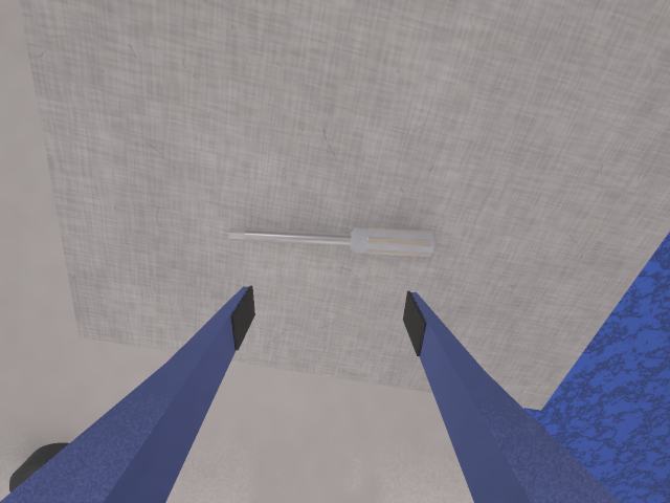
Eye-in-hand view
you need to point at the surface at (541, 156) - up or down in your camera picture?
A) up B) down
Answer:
A
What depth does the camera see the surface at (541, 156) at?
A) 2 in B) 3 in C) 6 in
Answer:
C
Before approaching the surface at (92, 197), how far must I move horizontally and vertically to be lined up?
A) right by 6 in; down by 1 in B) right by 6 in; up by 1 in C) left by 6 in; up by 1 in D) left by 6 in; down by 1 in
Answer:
C
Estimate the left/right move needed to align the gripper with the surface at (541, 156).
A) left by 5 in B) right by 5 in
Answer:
B
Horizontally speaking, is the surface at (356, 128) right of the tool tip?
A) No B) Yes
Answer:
B
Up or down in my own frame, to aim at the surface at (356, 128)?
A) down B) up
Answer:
B
